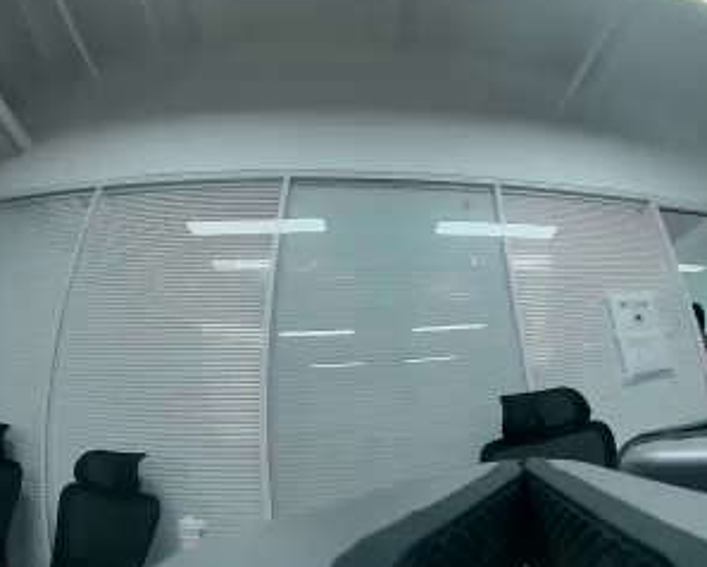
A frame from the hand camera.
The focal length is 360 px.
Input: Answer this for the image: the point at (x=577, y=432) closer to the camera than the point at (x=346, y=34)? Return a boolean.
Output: True
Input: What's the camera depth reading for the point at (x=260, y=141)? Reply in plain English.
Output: Depth: 6.4 ft.
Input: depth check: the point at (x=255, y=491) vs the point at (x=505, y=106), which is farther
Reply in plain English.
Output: The point at (x=505, y=106) is the more distant one.
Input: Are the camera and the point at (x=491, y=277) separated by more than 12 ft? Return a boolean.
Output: False
